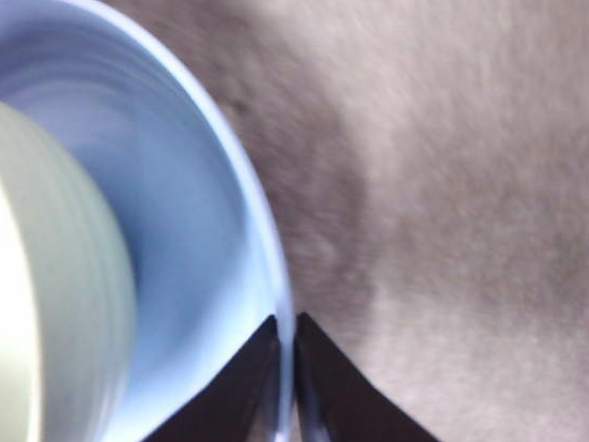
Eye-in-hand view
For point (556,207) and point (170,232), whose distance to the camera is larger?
Point (170,232).
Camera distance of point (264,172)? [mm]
151 mm.
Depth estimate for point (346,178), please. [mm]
141 mm.
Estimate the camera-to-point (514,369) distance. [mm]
129 mm.
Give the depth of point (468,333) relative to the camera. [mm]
132 mm.
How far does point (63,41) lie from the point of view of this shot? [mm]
147 mm.
